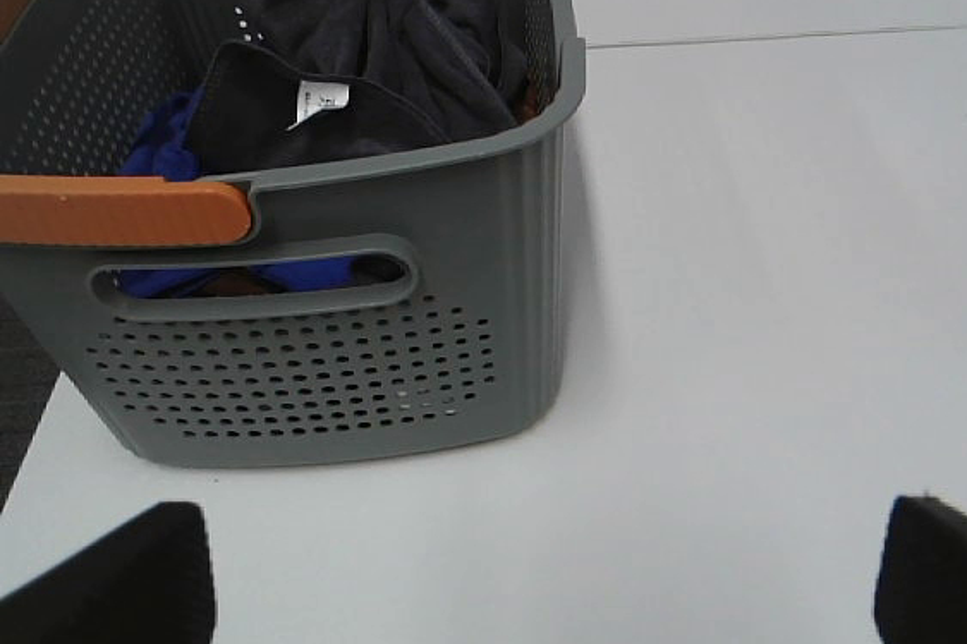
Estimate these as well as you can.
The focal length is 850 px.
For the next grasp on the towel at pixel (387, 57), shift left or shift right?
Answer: The towel at pixel (387, 57)? left.
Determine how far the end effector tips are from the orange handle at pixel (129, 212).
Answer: Roughly 22.2 cm.
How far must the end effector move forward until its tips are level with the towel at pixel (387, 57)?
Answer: Estimated 43.5 cm.
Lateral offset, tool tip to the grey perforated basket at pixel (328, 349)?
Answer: Approximately 8.8 cm left.
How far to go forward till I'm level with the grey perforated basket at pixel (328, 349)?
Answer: Around 23.1 cm forward.
